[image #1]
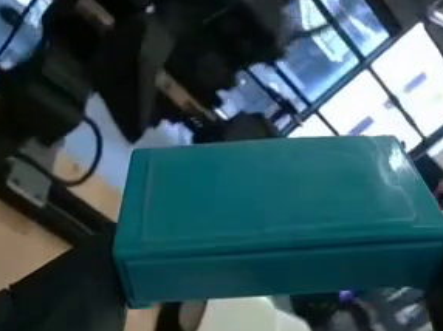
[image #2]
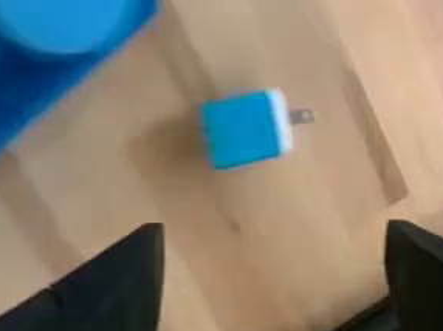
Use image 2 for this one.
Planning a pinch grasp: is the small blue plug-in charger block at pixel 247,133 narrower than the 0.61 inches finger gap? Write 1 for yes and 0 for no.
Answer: 0
